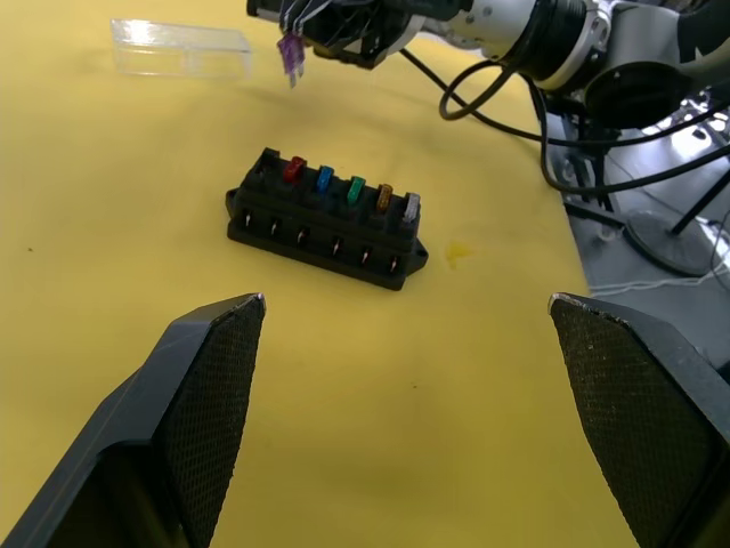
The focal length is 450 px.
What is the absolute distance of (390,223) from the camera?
233mm

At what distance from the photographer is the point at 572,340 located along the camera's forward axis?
0.094 metres

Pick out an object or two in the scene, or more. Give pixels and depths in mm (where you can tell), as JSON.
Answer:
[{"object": "small purplish blade-type fuse", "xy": [291, 53], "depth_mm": 211}, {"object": "clear oblong plastic cover", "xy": [181, 46]}]

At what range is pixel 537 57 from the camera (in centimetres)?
32.6

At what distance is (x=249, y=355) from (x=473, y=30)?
302mm

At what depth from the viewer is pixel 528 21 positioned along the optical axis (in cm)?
30.7

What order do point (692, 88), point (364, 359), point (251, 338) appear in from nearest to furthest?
1. point (251, 338)
2. point (364, 359)
3. point (692, 88)

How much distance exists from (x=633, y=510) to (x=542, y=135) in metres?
0.384

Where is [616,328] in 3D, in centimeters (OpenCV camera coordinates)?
(4.5, 1.0, 7.8)

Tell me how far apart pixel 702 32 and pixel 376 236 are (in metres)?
0.288

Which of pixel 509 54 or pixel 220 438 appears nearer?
pixel 220 438

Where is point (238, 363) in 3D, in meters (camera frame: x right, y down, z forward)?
(-0.024, 0.018, 0.087)

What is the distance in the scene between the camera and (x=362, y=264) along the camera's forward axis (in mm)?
235

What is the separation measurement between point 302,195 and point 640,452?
188 mm

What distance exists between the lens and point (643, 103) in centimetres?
32.0

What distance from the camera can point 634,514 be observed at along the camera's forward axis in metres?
0.072

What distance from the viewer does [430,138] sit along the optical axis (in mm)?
363

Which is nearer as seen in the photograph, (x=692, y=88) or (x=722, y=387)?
(x=722, y=387)
